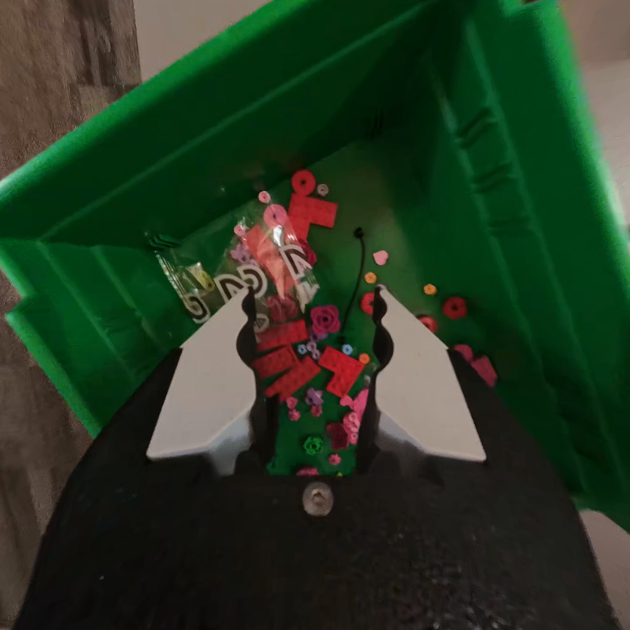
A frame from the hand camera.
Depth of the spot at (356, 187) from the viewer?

18.2cm.

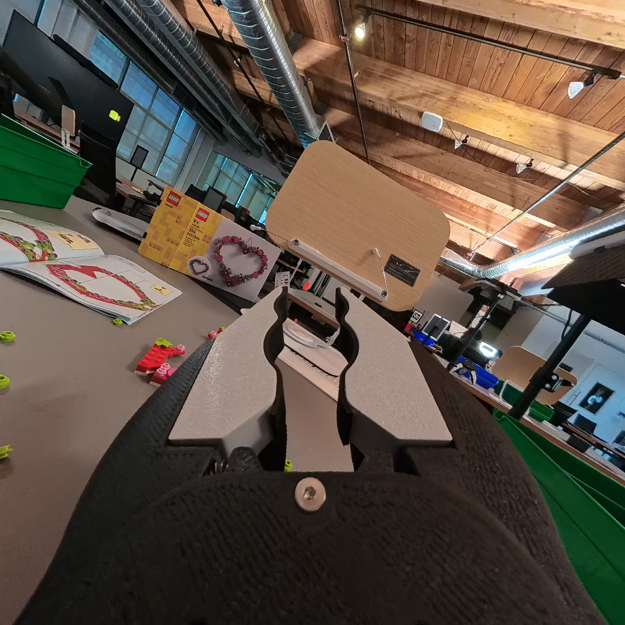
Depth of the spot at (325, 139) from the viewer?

420.6cm.

